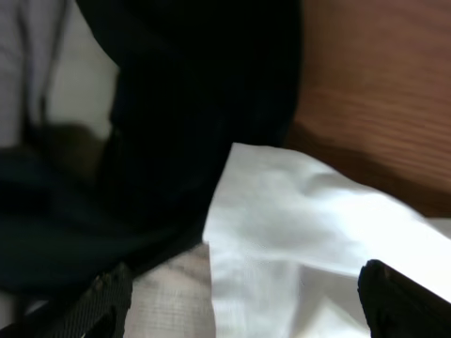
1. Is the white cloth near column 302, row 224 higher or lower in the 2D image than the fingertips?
higher
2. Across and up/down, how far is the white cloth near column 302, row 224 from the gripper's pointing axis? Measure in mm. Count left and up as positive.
-32, -32
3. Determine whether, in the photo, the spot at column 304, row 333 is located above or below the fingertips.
below
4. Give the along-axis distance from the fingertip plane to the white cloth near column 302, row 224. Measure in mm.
71
